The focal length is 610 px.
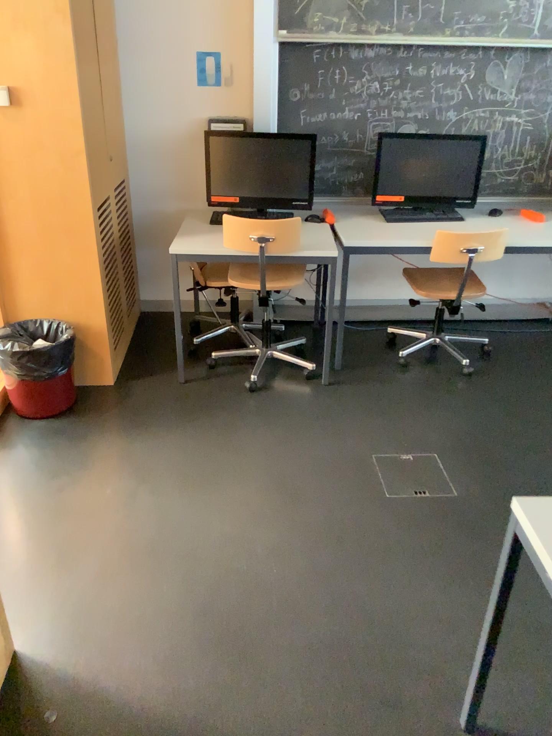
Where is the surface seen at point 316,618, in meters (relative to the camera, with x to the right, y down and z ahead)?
(0.13, 0.79, 1.87)

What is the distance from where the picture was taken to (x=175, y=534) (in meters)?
2.18

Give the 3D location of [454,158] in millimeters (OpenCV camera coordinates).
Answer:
(990, -1114, 3367)

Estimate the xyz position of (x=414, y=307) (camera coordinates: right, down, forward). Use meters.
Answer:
(0.93, -0.35, 4.09)

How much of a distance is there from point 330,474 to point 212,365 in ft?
3.70

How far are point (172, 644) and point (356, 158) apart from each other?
282 centimetres

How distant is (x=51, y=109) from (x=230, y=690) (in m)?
2.32

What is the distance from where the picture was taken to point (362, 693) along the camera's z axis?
1.65 meters

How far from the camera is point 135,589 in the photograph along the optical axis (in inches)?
76.8

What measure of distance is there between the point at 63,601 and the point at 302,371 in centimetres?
175

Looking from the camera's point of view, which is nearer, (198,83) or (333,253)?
(333,253)

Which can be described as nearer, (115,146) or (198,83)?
(115,146)

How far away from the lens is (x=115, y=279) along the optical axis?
325 cm

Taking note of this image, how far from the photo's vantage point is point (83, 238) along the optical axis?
9.22ft

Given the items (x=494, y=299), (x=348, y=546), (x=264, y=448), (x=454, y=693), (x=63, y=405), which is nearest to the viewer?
(x=454, y=693)

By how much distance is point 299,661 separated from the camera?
68.3 inches

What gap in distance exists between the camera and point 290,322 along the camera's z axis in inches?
155

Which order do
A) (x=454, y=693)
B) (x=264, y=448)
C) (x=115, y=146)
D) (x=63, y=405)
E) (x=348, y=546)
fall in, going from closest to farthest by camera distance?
(x=454, y=693), (x=348, y=546), (x=264, y=448), (x=63, y=405), (x=115, y=146)

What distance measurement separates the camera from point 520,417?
2971 mm

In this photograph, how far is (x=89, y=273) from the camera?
2867 mm

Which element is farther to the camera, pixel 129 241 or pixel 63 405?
pixel 129 241

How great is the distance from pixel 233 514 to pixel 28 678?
86 centimetres

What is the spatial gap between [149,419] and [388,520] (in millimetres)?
1219
